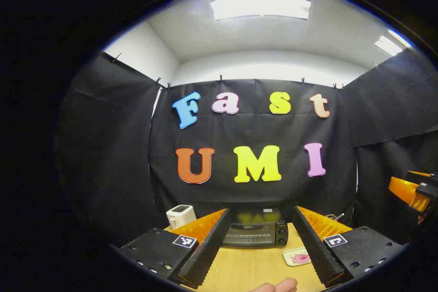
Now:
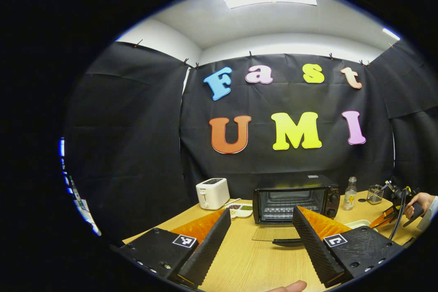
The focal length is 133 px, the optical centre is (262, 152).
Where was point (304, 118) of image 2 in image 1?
[265, 152]
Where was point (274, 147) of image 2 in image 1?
[235, 179]
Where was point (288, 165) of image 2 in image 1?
[249, 195]
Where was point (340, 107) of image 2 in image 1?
[303, 139]
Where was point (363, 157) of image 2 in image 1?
[323, 187]
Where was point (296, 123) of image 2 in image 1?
[257, 157]
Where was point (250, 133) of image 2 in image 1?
[213, 165]
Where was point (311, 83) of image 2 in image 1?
[276, 114]
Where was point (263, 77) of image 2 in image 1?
[229, 106]
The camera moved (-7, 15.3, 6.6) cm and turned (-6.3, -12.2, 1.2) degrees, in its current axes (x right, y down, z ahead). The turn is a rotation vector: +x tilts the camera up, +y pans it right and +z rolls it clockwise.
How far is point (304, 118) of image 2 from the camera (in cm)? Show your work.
In image 1: (265, 152)
Lens distortion: too large to triangulate
Depth by eye ≈ 83.6 cm
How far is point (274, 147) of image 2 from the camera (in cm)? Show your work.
In image 1: (235, 179)
Lens distortion: too large to triangulate
Depth by eye ≈ 86.0 cm
